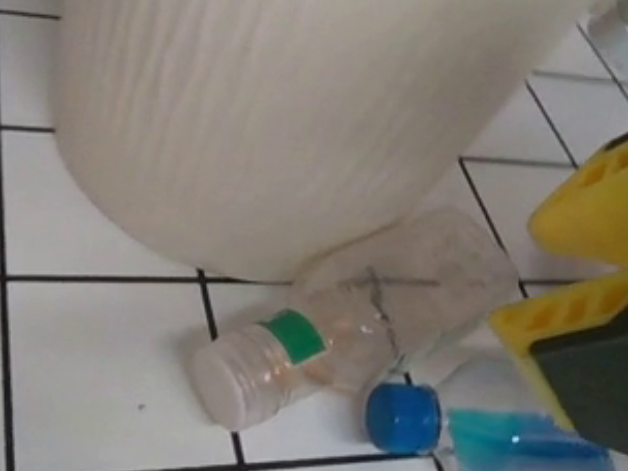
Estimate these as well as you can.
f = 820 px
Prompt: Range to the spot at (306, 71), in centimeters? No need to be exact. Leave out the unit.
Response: 31

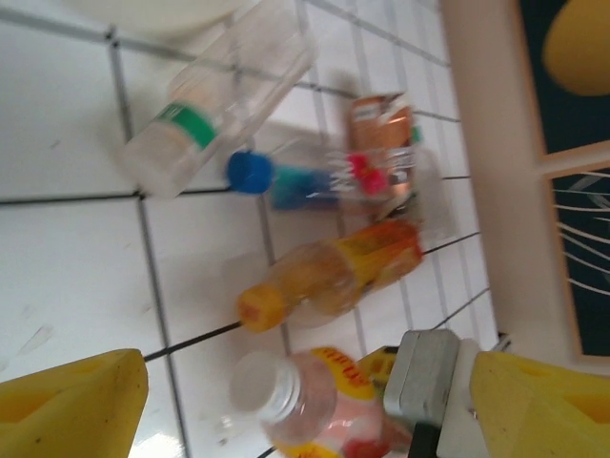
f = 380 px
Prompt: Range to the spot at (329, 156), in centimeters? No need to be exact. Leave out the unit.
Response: 29

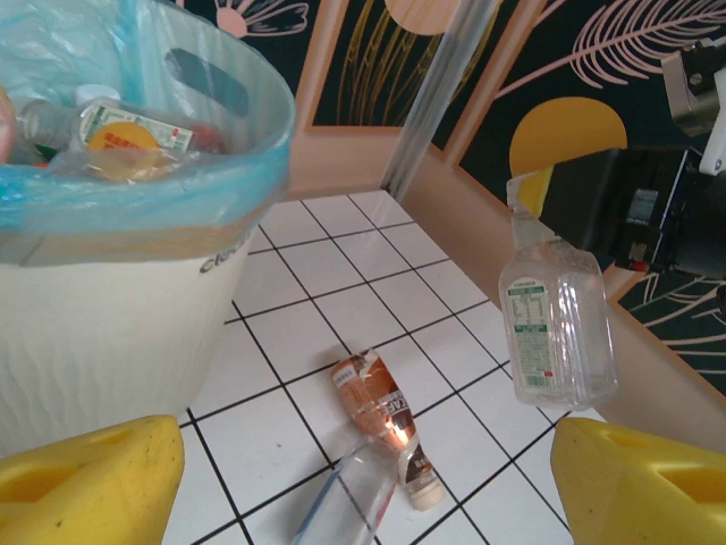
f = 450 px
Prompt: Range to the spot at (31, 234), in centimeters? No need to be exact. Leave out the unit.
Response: 18

